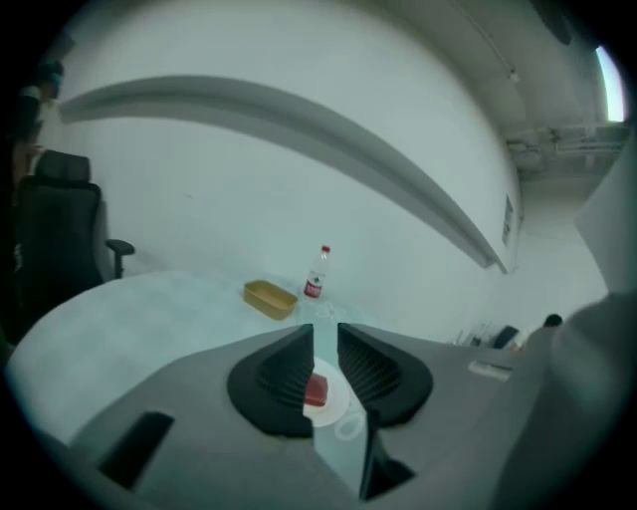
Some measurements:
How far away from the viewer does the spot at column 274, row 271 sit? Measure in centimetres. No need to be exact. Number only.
71
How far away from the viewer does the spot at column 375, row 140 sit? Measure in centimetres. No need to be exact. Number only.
57
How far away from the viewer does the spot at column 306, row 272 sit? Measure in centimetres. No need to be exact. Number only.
75
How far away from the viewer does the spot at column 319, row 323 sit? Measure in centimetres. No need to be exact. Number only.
47
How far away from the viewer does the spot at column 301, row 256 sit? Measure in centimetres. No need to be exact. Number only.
73
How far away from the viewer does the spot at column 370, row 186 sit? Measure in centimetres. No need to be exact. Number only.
74
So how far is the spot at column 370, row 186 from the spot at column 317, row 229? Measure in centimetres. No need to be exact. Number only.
38
